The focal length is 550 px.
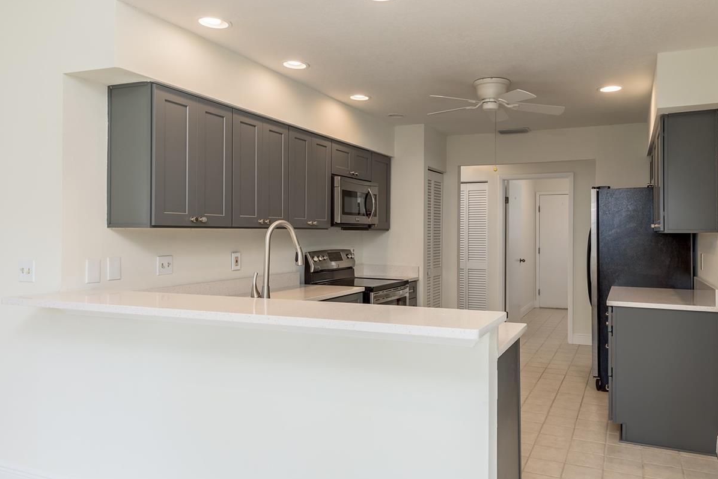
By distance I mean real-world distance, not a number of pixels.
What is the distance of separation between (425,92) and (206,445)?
2.92 meters

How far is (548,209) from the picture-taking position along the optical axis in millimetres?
9222

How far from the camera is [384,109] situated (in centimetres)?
480

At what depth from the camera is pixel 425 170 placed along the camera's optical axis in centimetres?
539

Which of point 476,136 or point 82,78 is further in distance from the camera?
point 476,136

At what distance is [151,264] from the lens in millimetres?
3248

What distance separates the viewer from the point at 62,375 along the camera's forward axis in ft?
9.00

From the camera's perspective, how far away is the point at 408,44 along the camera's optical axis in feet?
10.2

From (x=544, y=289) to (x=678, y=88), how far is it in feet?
21.3

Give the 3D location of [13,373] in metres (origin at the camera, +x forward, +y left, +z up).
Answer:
(2.90, 1.71, -0.67)

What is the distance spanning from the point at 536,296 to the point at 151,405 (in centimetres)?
778

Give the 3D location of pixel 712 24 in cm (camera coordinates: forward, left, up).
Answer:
(268, -182, 111)

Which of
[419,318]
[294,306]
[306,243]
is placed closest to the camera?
[419,318]

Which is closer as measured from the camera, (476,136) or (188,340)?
(188,340)

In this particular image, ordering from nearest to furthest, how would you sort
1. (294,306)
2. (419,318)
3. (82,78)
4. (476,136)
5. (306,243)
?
(419,318), (294,306), (82,78), (306,243), (476,136)

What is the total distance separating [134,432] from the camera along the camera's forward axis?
2529mm

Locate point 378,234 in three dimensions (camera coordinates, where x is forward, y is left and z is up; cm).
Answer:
(557, -20, 6)

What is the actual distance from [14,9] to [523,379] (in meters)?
4.38

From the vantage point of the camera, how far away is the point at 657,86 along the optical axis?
3177 mm

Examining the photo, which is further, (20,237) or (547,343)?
(547,343)

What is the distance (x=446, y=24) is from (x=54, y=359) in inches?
99.7

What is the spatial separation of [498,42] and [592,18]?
0.53 meters

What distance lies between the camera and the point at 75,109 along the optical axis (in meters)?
2.80
